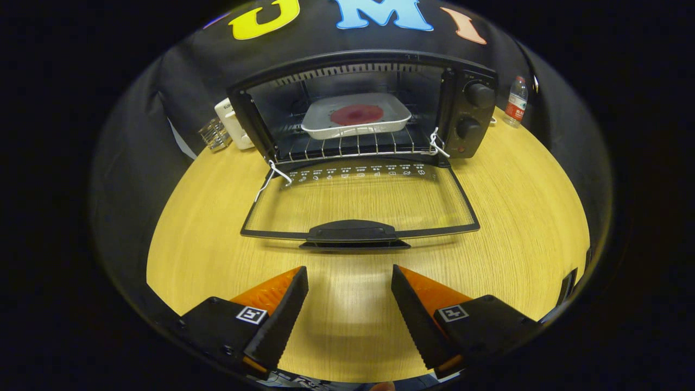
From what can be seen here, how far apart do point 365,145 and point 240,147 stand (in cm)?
29.4

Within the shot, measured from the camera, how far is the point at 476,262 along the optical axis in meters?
0.159

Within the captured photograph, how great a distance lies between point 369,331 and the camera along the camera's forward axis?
0.136 metres

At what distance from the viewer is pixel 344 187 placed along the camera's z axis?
23.9 cm

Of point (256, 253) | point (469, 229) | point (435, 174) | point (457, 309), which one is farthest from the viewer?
point (435, 174)

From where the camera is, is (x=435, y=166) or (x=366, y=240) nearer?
(x=366, y=240)

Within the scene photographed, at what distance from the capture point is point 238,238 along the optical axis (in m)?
0.218

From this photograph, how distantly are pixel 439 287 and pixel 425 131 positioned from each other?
23.9 centimetres

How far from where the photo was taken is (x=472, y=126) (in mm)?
169

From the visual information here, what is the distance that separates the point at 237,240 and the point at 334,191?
16.5 cm

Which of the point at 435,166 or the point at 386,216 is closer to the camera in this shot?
the point at 386,216

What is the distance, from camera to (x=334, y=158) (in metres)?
0.239

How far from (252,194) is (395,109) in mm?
266

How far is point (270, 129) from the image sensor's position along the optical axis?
8.69 inches

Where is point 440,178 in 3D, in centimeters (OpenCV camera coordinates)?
(12.6, -4.0, 23.1)

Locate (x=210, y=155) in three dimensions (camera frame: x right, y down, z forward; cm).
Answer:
(-42.6, -16.5, 39.3)

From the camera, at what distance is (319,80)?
332mm
